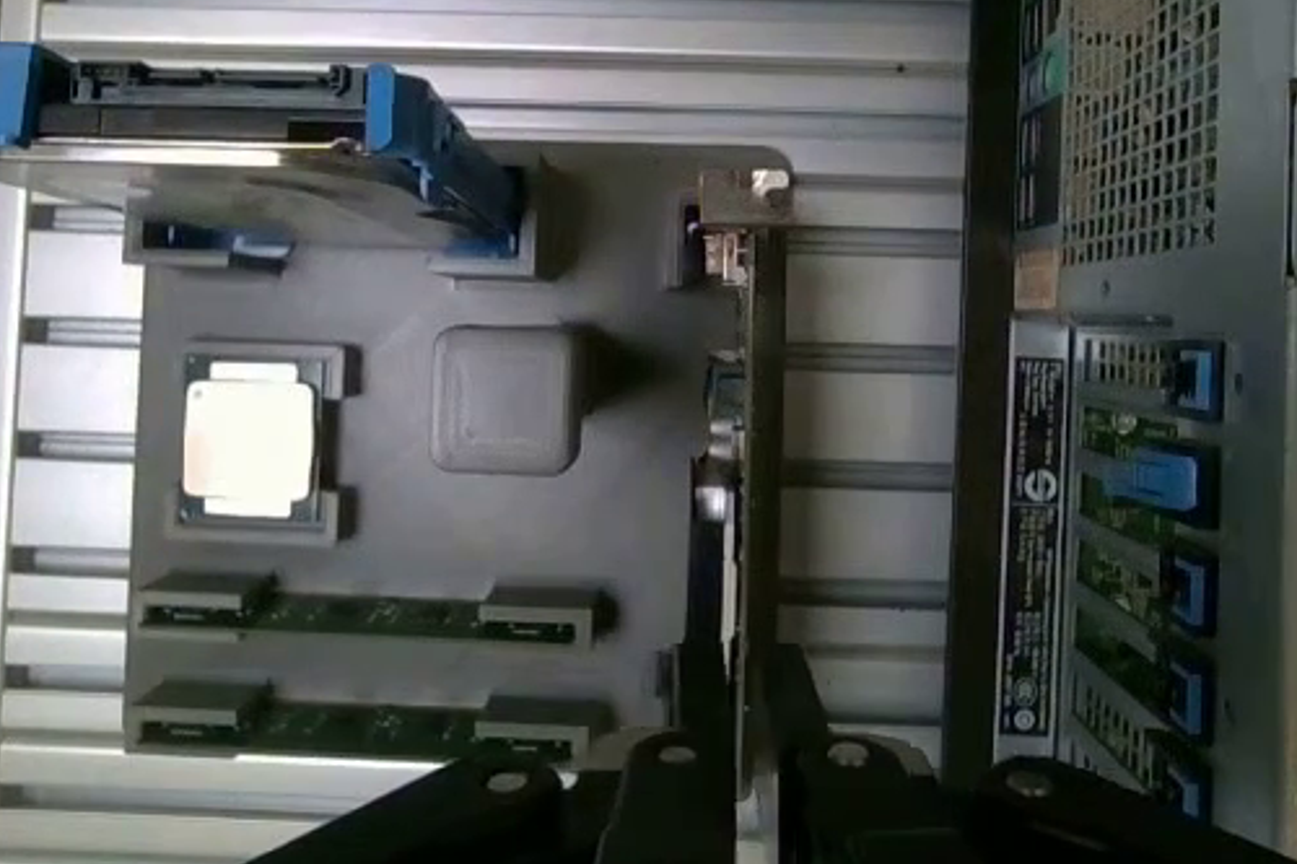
(1) How wide is the square silver processor chip @ (250, 419), so I know how far to open the claw?
Solution: Around 42 mm across.
(2) What's the camera's distance to the square silver processor chip @ (250, 419)?
Solution: 329 mm, roughly.
